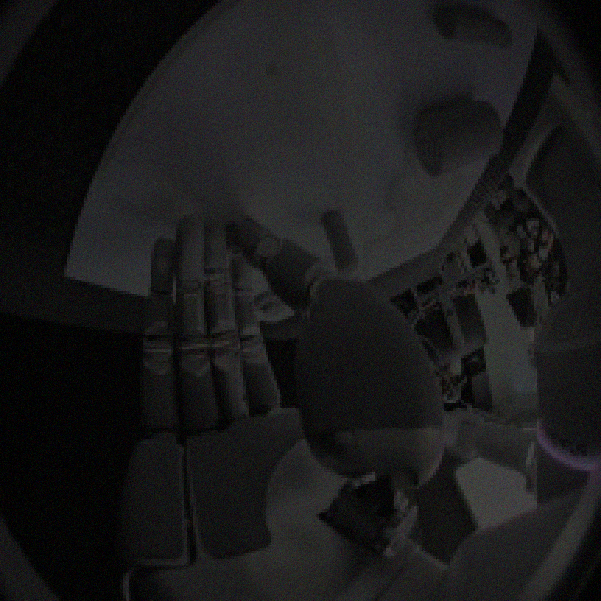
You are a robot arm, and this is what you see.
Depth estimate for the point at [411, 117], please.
8.7 cm
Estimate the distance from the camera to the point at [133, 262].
11.8 cm
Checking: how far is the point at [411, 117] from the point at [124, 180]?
15.9 cm
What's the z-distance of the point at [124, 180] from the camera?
5.6 cm
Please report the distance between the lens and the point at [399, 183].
13.9 cm
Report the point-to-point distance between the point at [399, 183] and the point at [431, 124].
6.2 cm
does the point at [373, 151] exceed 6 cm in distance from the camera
yes
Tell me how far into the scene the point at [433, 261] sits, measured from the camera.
44.1 cm
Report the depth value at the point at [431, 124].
7.8 cm
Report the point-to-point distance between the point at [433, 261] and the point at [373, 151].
45.6 cm
